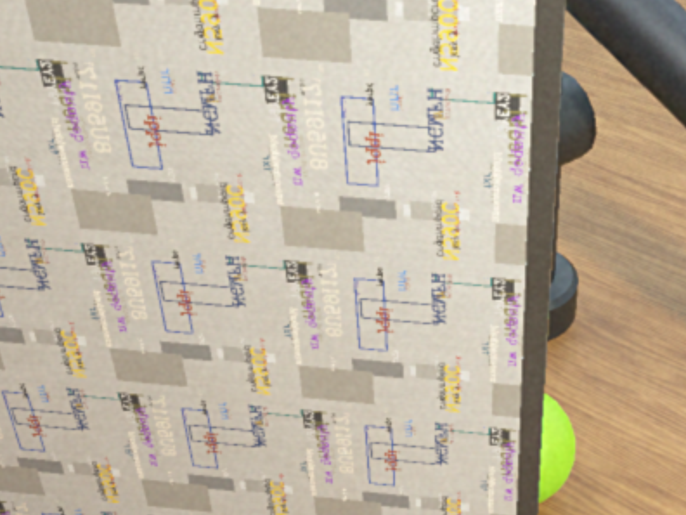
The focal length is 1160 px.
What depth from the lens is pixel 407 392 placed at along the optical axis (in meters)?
0.460

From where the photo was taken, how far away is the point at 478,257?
0.411 meters

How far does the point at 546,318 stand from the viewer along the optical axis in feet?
1.386

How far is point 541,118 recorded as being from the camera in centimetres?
37.2

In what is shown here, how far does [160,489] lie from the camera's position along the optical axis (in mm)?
529

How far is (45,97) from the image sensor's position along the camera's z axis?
0.411 metres

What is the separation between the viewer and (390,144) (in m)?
0.391

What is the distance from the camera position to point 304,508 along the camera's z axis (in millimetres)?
517

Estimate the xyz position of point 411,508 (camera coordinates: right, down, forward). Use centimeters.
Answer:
(3.0, 10.7, 50.2)

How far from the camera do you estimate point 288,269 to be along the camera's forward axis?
1.425ft
